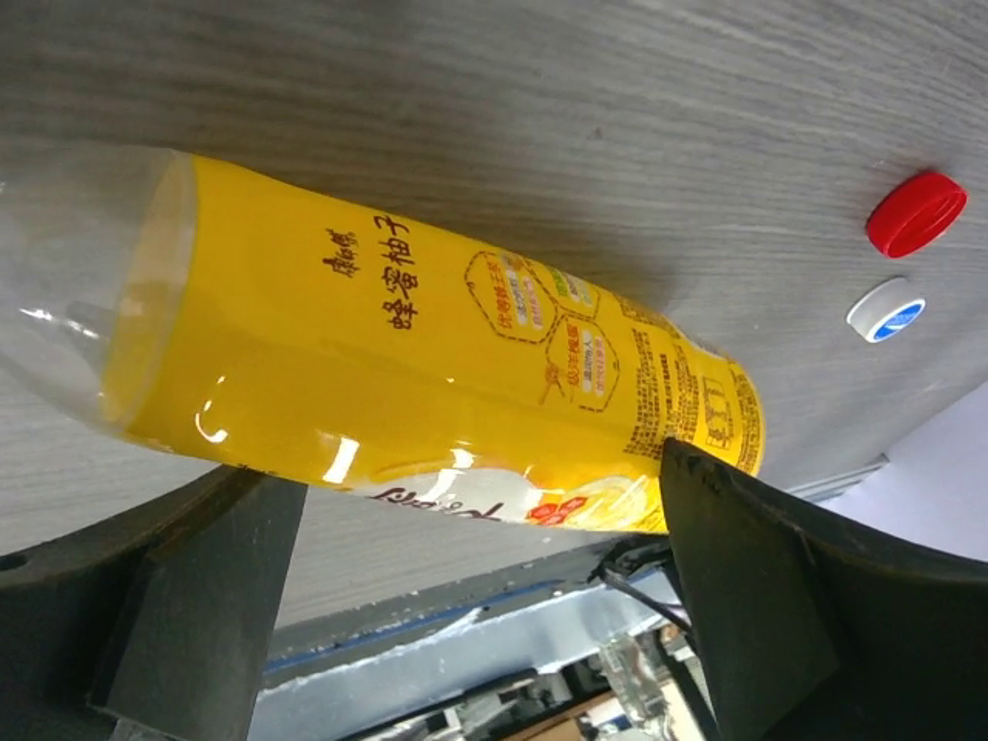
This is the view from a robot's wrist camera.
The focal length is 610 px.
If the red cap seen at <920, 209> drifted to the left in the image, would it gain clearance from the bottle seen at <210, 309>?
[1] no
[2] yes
[1] no

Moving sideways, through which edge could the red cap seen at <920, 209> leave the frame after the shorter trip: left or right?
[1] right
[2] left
[1] right

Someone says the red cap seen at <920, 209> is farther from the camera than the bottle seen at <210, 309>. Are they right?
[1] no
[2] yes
[2] yes

